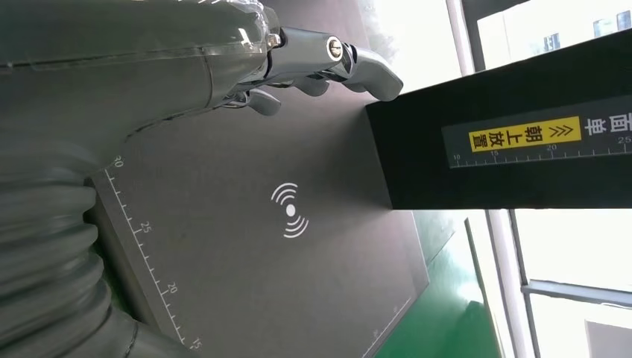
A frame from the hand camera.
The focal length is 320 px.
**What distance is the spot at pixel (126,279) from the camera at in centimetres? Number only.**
19.2

